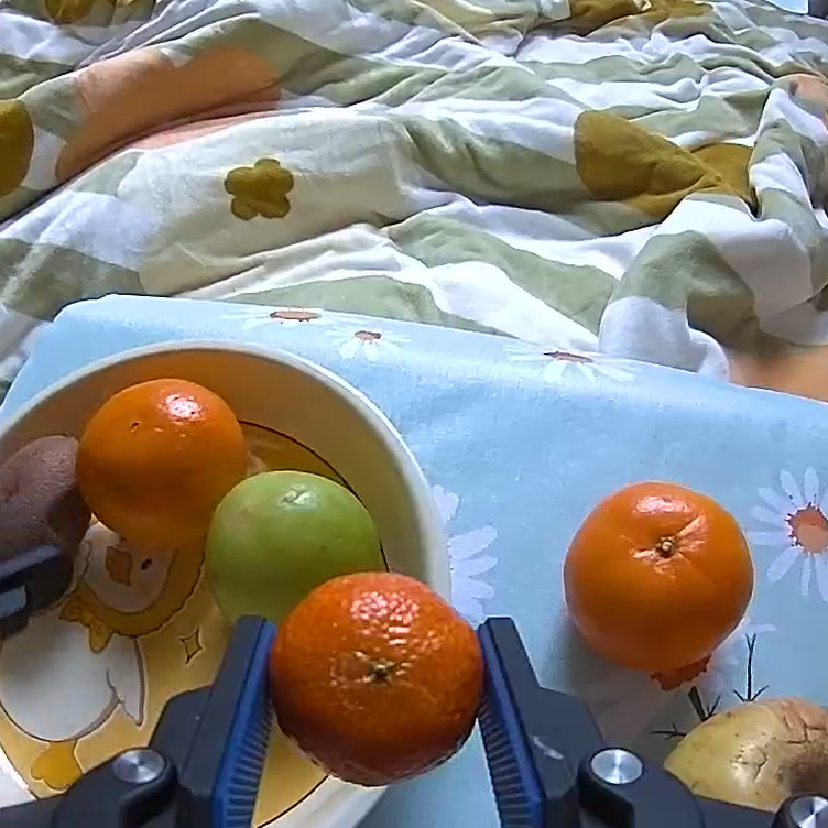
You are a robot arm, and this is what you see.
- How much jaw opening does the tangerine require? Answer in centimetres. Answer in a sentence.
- To fit around the tangerine, the fingers should spread 3.5 centimeters.
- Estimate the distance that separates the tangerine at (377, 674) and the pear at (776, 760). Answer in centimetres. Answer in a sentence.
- Taking depth into account, the tangerine and the pear are 11.1 centimeters apart.
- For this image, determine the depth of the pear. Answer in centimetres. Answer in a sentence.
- By my estimate, the pear is 13.1 centimeters from the camera.
